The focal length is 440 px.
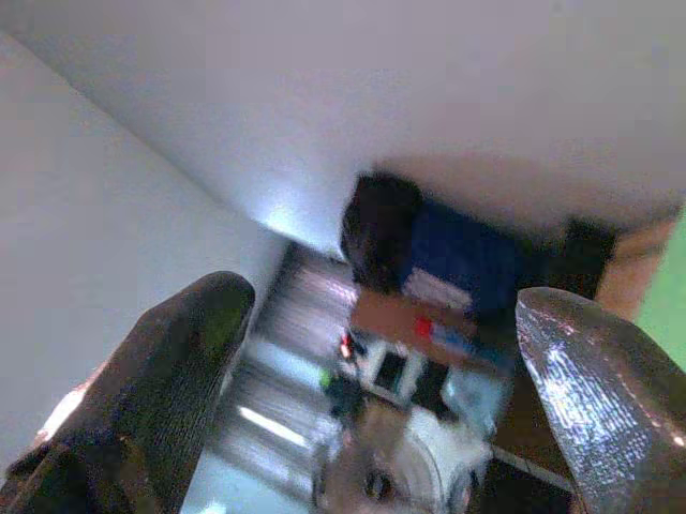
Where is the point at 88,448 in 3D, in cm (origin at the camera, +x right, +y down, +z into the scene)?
(-3.4, 2.5, 5.8)

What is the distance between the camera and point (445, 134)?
88.4 centimetres

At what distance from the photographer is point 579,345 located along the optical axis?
77 millimetres

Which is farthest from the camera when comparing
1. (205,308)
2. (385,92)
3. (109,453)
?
(385,92)

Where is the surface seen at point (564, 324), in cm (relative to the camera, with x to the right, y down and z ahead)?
(4.1, 1.2, 8.2)

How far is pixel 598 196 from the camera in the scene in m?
0.86

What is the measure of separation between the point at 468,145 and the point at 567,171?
19.5 centimetres

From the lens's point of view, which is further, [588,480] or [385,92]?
[385,92]

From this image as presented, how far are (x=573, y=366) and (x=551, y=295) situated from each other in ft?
0.06

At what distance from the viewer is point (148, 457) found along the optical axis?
6.2 centimetres

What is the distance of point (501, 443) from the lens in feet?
2.90

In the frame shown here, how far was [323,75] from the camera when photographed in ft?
2.82

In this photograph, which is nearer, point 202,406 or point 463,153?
point 202,406

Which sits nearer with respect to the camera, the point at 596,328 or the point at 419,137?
the point at 596,328

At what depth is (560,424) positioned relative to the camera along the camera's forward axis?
0.257 feet

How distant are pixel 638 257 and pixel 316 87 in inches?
28.57

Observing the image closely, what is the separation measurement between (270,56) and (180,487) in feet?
3.02

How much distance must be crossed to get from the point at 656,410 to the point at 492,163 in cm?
91.9

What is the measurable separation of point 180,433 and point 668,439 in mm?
72

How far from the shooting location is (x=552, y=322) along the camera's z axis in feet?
0.28

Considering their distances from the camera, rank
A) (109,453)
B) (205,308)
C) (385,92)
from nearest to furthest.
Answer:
(109,453)
(205,308)
(385,92)

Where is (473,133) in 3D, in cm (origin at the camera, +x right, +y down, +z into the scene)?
(25.0, -25.5, 84.6)

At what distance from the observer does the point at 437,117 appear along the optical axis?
843 mm
